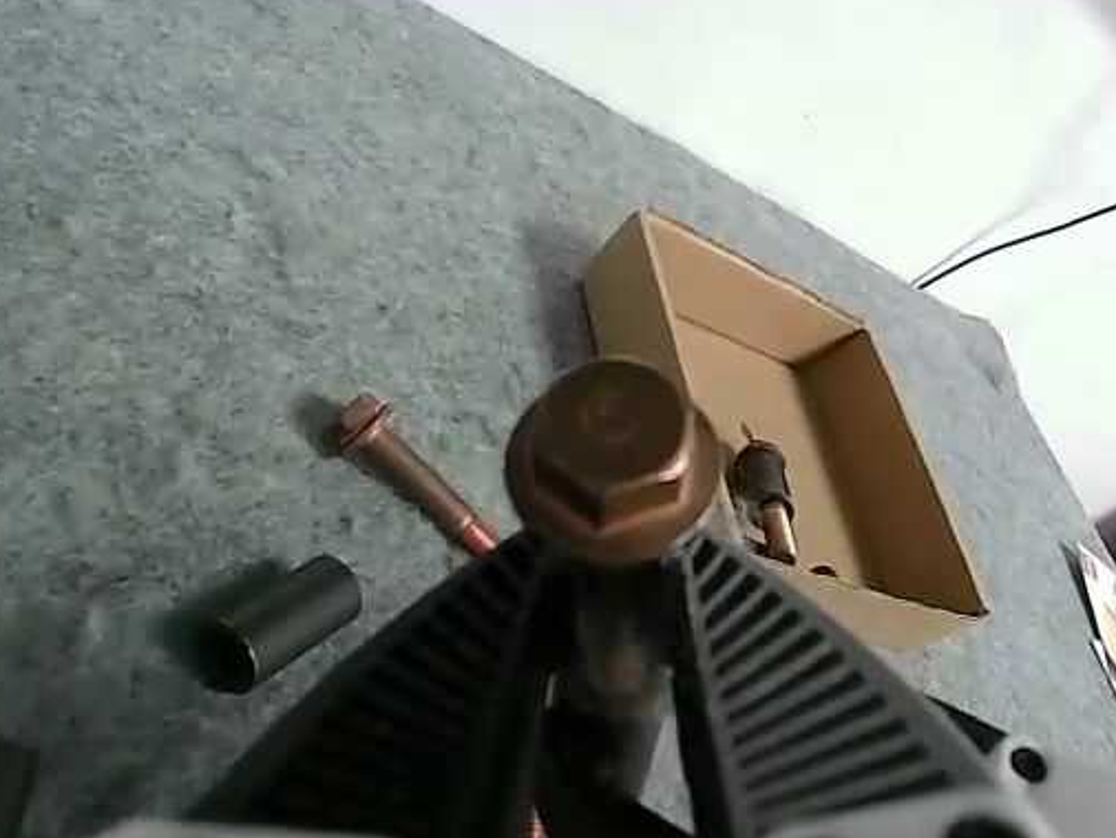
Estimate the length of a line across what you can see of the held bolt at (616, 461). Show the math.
Real span ≈ 2.2 cm
Opposite edges: (542, 536), (684, 394)
Apparent span = sqrt((684 - 542)^2 + (536 - 394)^2) = 201 px
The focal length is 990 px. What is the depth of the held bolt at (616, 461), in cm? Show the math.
Depth = focal length * real span / apparent span = 990 * 2.2 / 201 = 10.8 cm
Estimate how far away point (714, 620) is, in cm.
10.5
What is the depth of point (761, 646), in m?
0.10
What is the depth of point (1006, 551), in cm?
50.4
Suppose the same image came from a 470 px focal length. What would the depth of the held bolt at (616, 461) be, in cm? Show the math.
Depth = focal length * real span / apparent span = 470 * 2.2 / 201 = 5.1 cm
